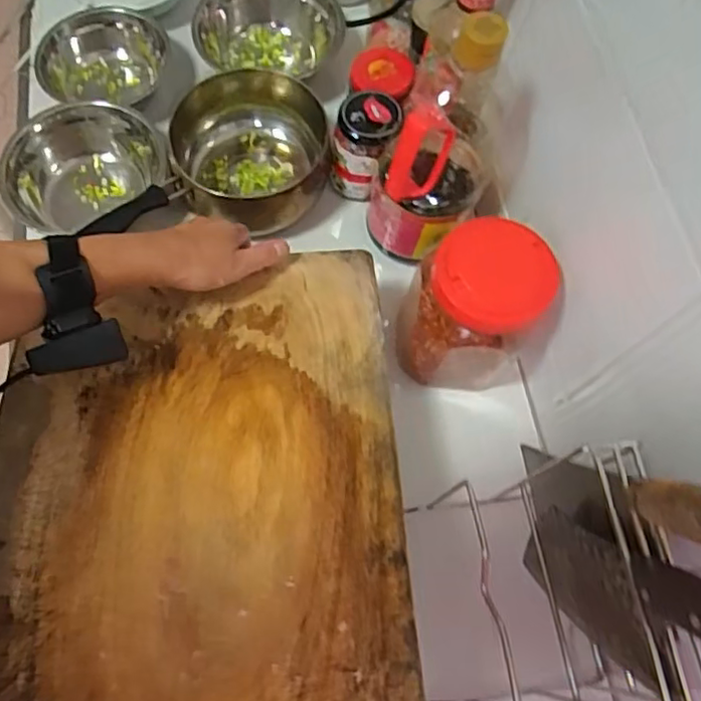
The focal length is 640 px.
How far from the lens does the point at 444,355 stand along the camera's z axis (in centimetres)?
62.4

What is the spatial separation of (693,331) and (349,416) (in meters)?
0.230

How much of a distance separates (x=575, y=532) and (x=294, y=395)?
22.3cm

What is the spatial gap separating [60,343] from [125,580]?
0.582ft

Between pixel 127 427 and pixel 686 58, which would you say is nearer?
pixel 127 427

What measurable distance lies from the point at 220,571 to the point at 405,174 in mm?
370

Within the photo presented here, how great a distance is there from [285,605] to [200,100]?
0.507 meters

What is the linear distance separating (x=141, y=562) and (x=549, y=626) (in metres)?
0.358

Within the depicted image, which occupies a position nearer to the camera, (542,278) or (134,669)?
(134,669)

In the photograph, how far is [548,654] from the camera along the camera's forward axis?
0.575m

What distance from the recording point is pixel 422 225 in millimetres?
628

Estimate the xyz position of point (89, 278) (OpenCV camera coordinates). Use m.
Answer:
(-0.190, -0.052, 0.442)

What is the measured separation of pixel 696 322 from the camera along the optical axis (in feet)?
1.392

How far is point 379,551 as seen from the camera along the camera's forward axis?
0.458 m

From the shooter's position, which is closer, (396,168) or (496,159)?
(396,168)

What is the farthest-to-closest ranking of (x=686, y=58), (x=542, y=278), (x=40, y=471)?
1. (x=686, y=58)
2. (x=542, y=278)
3. (x=40, y=471)

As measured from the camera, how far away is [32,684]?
0.390 meters

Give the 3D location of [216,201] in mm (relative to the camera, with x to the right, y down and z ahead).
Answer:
(-135, -148, 629)

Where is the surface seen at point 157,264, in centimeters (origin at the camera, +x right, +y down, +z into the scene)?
(-14.4, -6.4, 46.1)

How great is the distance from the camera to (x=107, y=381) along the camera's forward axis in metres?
0.505

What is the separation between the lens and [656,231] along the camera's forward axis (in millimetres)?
636

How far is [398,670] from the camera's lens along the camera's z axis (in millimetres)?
424

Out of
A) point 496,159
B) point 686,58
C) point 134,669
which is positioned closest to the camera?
point 134,669
